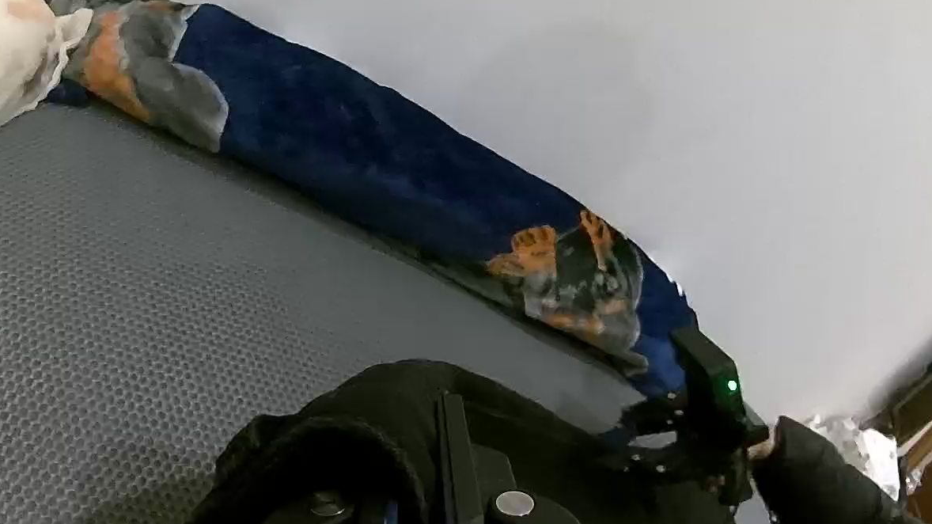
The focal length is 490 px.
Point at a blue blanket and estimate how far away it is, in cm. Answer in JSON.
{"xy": [382, 139], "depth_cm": 36.1}
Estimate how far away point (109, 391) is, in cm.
20.2
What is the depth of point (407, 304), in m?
0.40
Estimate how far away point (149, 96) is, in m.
0.30
